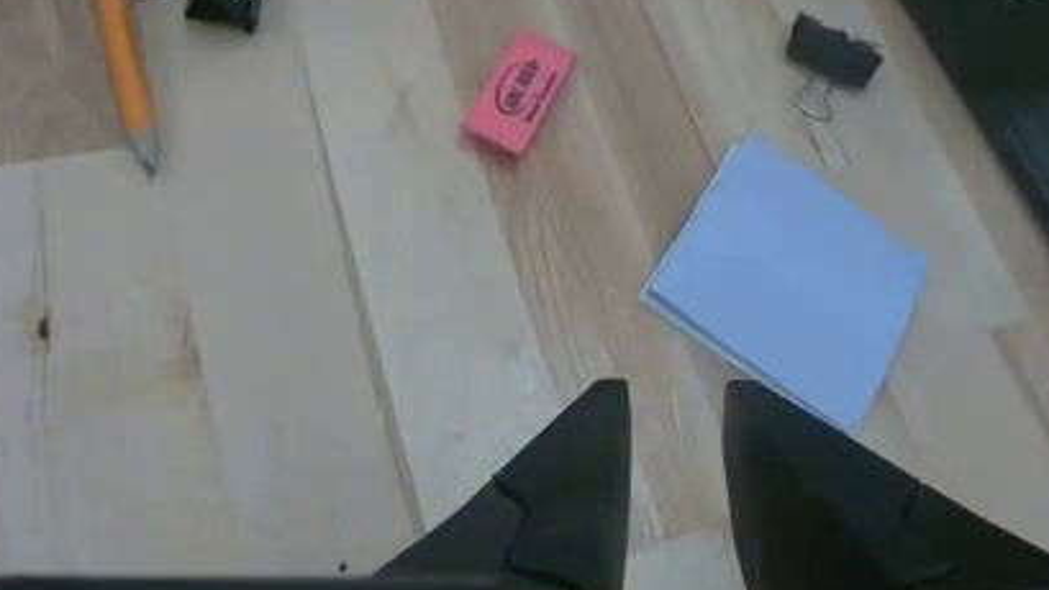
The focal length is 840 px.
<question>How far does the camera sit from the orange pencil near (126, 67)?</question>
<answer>Its depth is about 23.6 cm.</answer>
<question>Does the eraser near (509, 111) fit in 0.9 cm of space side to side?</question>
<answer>no</answer>
